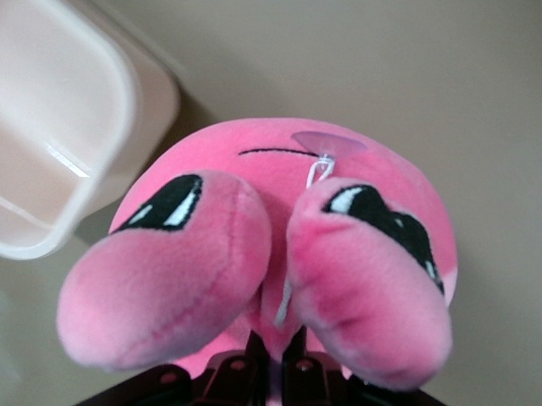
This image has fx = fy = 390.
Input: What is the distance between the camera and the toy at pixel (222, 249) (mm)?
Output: The toy at pixel (222, 249) sits about 96 millimetres away.
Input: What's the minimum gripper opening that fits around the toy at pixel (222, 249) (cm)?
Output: 8.4 centimetres
